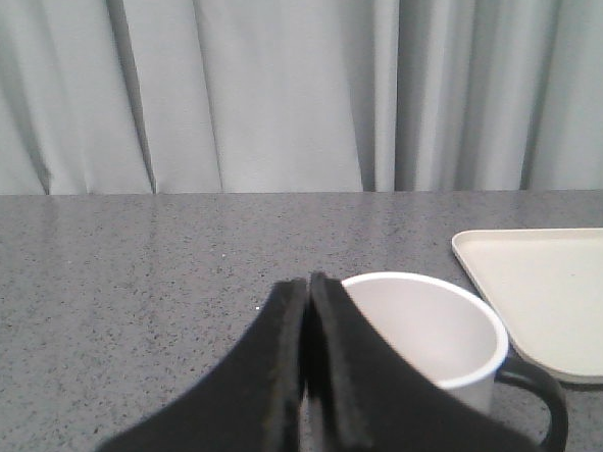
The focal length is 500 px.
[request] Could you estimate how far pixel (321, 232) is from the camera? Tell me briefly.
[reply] Estimated at 0.555 m.
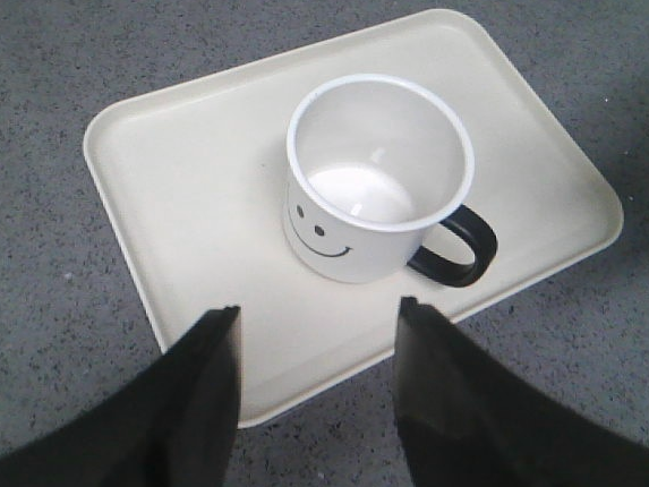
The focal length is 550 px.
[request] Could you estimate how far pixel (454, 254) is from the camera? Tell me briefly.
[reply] Estimated at 0.349 m.
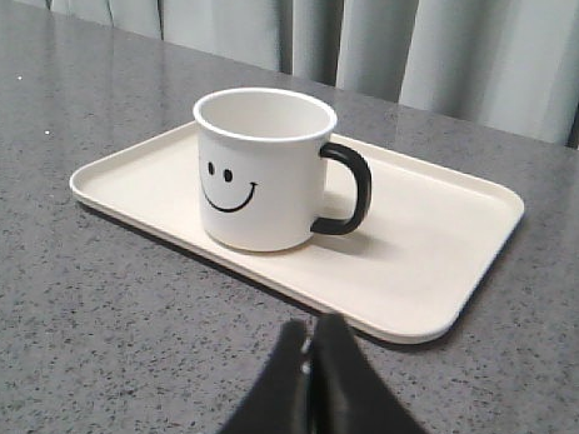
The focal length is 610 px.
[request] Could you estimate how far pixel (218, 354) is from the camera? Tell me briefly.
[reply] Estimated at 0.337 m.
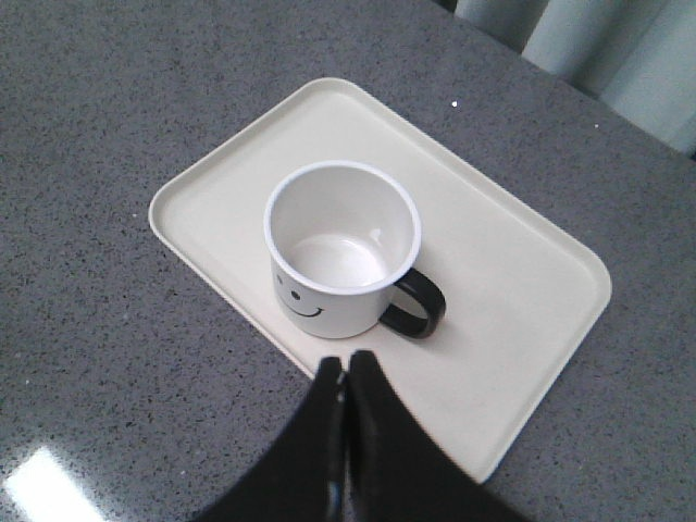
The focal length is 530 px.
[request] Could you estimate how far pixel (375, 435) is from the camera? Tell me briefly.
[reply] Estimated at 0.080 m.
